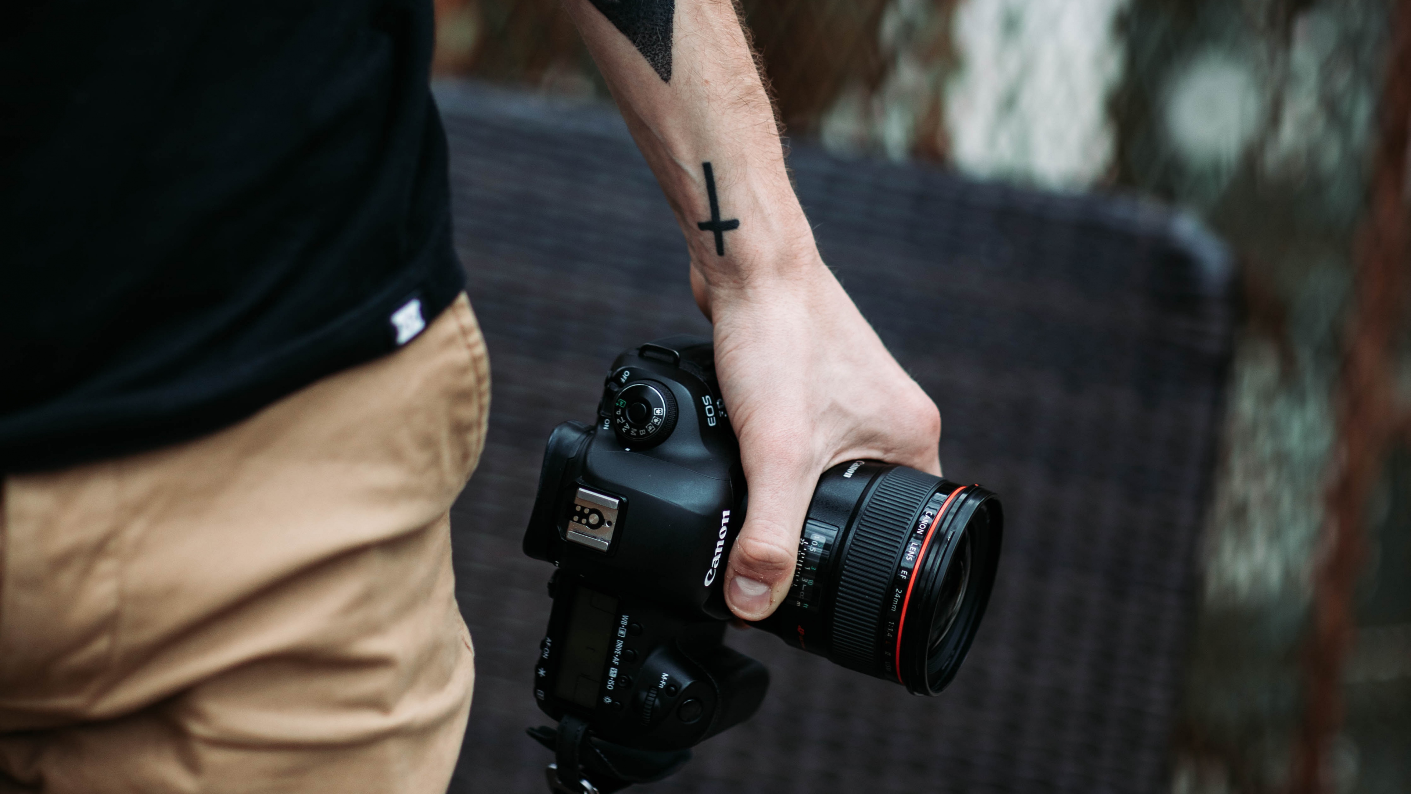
| max dimension of the lens focus ring at 875,565 (m) | 0.08 |
| the camera lens at 892,574 aperture needed (m) | 0.08 |
| the red ring on lens at 913,579 depth value (m) | 0.56 |
| object length the red ring on lens at 913,579 (m) | 0.08 |
